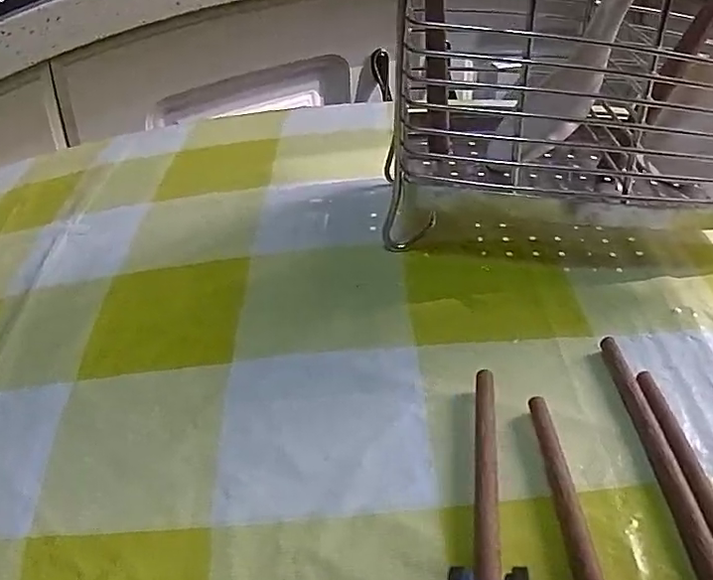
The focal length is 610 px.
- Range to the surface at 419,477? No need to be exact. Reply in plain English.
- The distance from the camera to the surface at 419,477 is 0.15 metres.
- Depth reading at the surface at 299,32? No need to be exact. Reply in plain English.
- The z-distance from the camera to the surface at 299,32 is 0.47 metres.
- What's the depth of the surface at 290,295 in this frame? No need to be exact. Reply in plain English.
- Looking through the camera, the surface at 290,295 is about 0.21 metres away.
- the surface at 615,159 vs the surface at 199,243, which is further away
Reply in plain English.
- Between the surface at 615,159 and the surface at 199,243, the one lying at greater depth is the surface at 199,243.
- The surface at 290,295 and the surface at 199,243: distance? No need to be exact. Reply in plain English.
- Taking depth into account, the surface at 290,295 and the surface at 199,243 are 0.06 metres apart.
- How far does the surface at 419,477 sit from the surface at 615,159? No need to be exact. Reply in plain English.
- The actual distance between the surface at 615,159 and the surface at 419,477 is close to 0.14 metres.
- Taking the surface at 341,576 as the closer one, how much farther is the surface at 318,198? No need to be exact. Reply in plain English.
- Relative to the camera, the surface at 318,198 is deeper than the surface at 341,576 by 0.14 metres.
